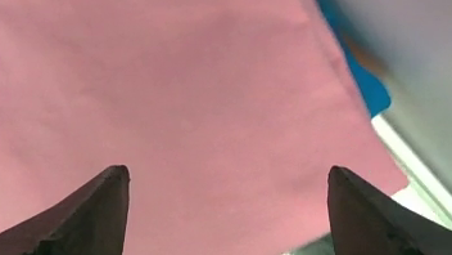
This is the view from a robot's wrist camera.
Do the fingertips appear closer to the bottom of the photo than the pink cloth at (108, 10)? yes
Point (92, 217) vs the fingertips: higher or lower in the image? lower
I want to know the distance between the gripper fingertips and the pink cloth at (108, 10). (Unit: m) 0.117 m
